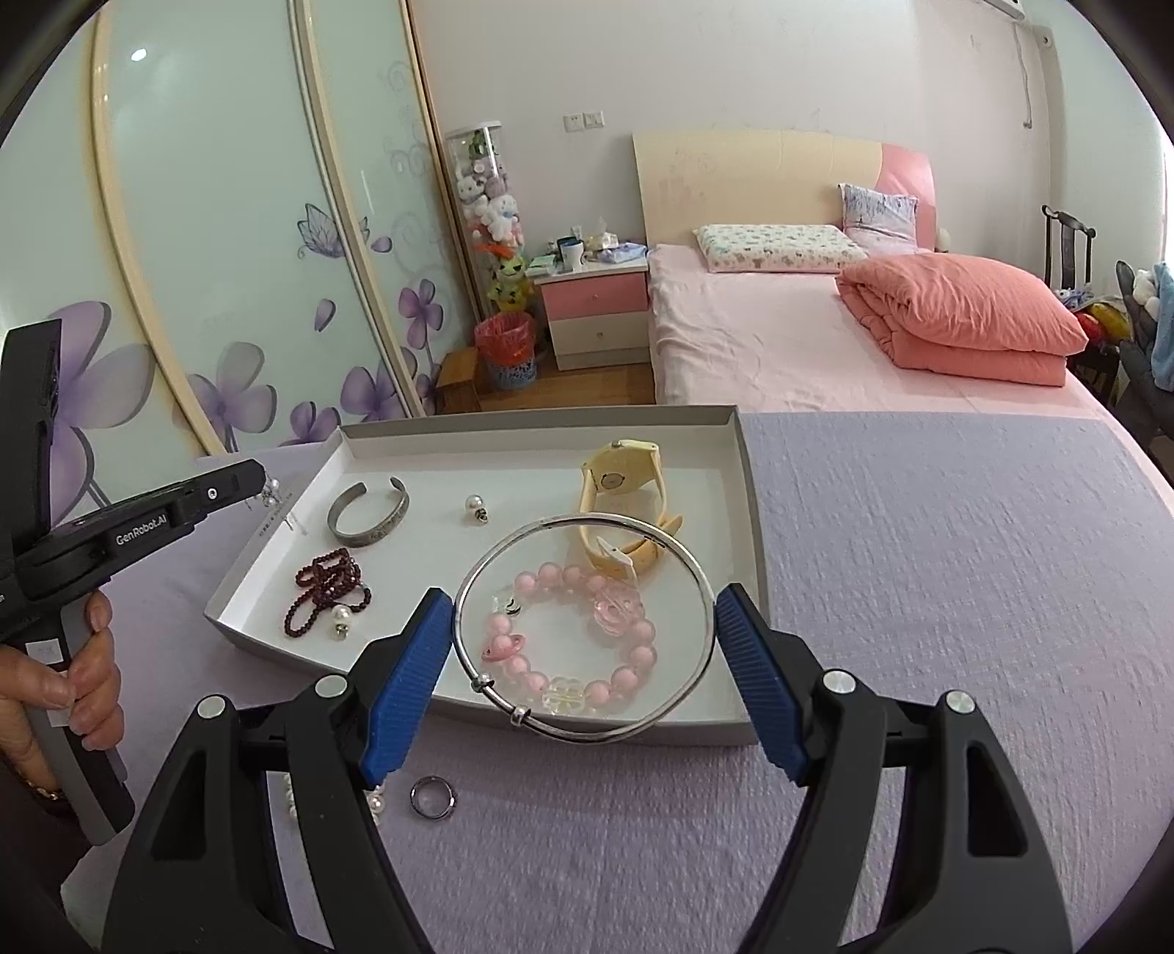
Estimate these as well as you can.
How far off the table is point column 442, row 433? Measured up from the table, point column 442, row 433 is at 0.8 in.
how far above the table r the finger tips The fingertips are 3.4 in off the table.
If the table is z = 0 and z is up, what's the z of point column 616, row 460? Measured up from the table, point column 616, row 460 is at 1.3 in.
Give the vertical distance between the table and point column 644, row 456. Measured up from the table, point column 644, row 456 is at 1.3 in.
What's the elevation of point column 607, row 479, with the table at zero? Relative to the table, the height of point column 607, row 479 is 0.8 in.
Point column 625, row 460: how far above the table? Relative to the table, the height of point column 625, row 460 is 1.2 in.
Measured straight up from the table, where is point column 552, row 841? Measured up from the table, point column 552, row 841 is at 0.0 in.
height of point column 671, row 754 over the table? Measured up from the table, point column 671, row 754 is at 0.0 in.
